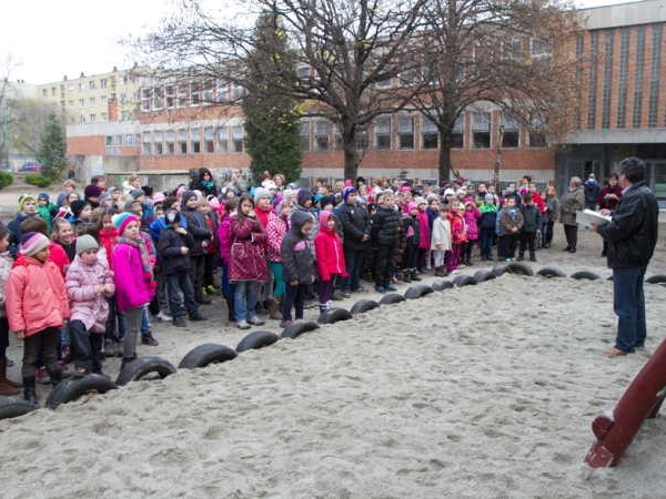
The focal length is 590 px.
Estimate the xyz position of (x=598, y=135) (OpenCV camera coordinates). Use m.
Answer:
(13.65, -5.84, 30.08)

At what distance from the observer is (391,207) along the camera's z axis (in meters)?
11.3

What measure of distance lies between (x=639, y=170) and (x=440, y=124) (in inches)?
709

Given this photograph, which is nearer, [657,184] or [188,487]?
[188,487]

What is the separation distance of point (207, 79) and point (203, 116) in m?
3.02

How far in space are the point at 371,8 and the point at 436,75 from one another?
265 cm

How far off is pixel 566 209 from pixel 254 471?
14.1 meters

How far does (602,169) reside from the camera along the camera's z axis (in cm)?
3147

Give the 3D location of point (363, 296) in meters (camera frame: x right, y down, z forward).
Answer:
(0.56, 0.86, 10.87)

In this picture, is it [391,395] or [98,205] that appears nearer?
[391,395]

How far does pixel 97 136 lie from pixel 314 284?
179 feet

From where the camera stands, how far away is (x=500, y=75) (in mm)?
17459

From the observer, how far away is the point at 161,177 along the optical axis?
25415 mm

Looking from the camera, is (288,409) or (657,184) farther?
(657,184)

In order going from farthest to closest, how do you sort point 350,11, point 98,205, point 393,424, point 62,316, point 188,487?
1. point 350,11
2. point 98,205
3. point 62,316
4. point 393,424
5. point 188,487

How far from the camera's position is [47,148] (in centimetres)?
4539

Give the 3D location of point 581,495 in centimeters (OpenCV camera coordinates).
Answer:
(142, 141, 336)

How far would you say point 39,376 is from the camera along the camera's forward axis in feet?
21.6

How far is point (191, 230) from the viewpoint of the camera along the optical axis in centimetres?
959

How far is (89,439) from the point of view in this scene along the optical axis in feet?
14.3

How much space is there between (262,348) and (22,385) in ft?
8.10

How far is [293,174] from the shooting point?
117 ft

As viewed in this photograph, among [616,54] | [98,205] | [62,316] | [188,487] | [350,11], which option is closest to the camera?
[188,487]
